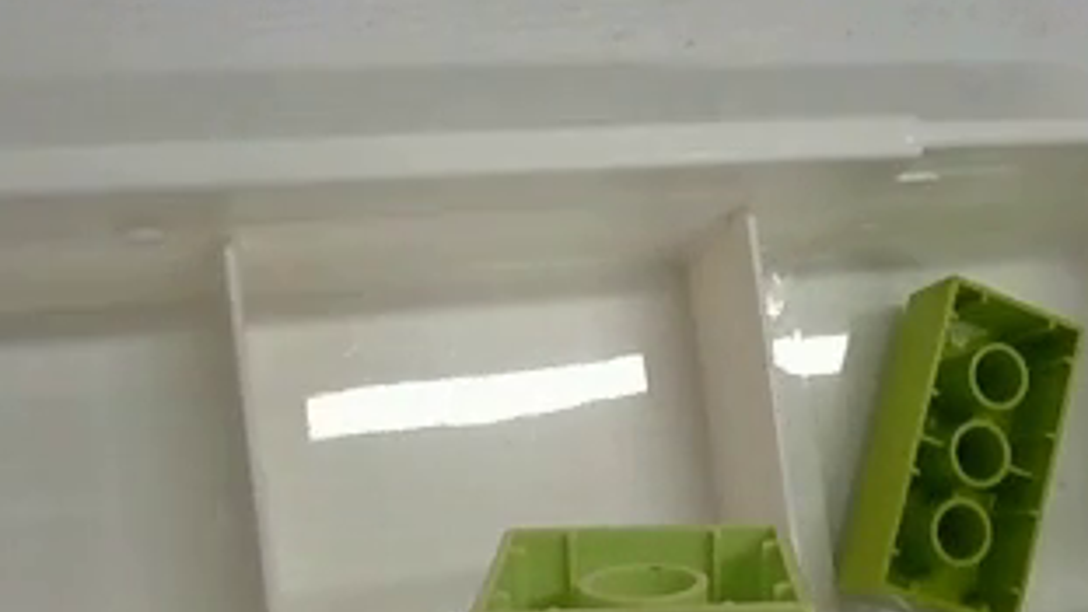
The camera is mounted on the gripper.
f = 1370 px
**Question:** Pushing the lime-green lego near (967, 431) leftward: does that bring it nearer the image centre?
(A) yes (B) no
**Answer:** (A)

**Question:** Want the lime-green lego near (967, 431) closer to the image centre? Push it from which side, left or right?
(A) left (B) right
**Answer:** (B)

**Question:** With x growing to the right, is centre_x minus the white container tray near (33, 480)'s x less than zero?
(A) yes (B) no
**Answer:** (B)

